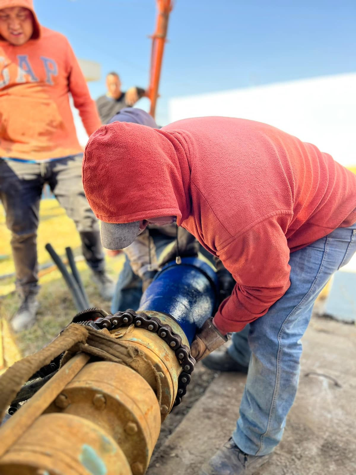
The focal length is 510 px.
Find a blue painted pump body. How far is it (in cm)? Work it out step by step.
Position in the image: (183, 293)
Edge pixels: (139, 305), (217, 285)
Apparent size = sqrt((217 - 139)**2 + (305 - 285)**2) = 81 px
Physical size ~ 23.0 cm
Depth = focal length * physical size / apparent size = 510 * 23.0 / 81 = 144.8 cm
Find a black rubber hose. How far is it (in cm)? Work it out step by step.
Position in the image: (68, 279)
Edge pixels: (48, 243), (84, 310)
Apparent size = sqrt((84 - 48)**2 + (310 - 243)**2) = 76 px
Physical size ~ 34.6 cm
Depth = focal length * physical size / apparent size = 510 * 34.6 / 76 = 232.2 cm
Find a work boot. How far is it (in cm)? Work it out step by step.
Position in the image: (223, 363)
Edge pixels: (204, 358), (248, 369)
Apparent size = sqrt((248 - 204)**2 + (369 - 358)**2) = 45 px
Physical size ~ 18.2 cm
Depth = focal length * physical size / apparent size = 510 * 18.2 / 45 = 206.3 cm
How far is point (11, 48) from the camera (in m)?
2.05
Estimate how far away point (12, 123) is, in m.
2.06
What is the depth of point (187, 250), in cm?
166.1
